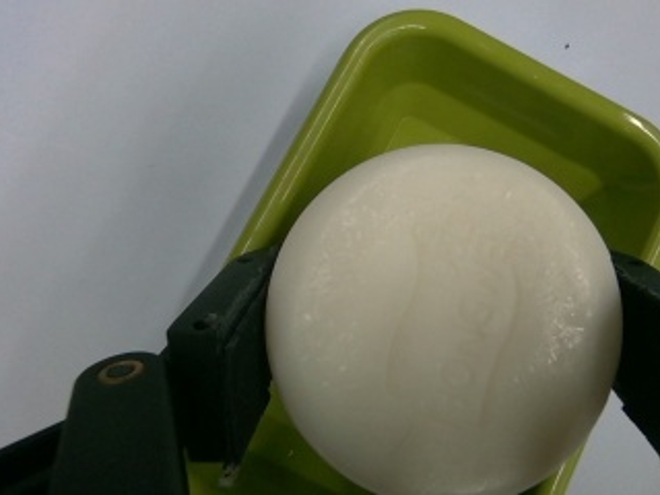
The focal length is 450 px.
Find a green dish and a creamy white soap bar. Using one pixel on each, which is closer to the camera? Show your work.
Green dish: pixel (432, 85), depth: about 12.7 cm
Creamy white soap bar: pixel (444, 308), depth: about 7.2 cm
Depths: 7.2 < 12.7
Answer: creamy white soap bar
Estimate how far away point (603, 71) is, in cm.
15.3
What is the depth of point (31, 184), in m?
0.13
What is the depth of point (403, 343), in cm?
7.2
